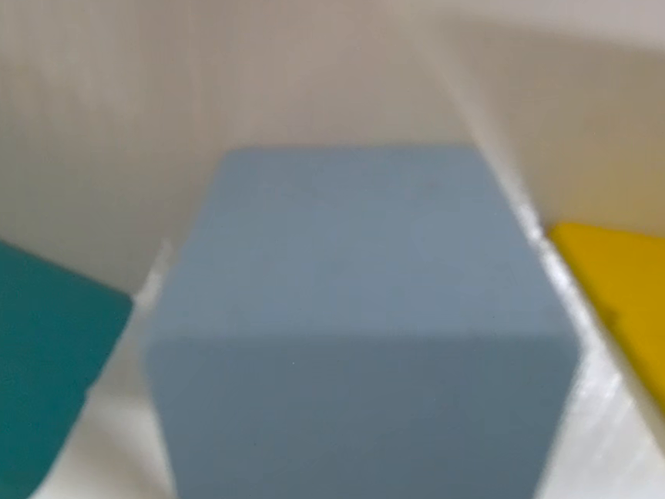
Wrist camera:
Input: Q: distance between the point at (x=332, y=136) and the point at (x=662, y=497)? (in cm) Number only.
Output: 8.3
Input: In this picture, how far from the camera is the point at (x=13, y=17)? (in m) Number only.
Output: 0.052
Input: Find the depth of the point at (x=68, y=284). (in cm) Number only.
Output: 6.3
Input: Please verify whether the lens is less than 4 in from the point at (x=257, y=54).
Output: yep
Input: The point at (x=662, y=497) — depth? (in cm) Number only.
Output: 8.9
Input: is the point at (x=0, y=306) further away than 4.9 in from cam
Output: nope
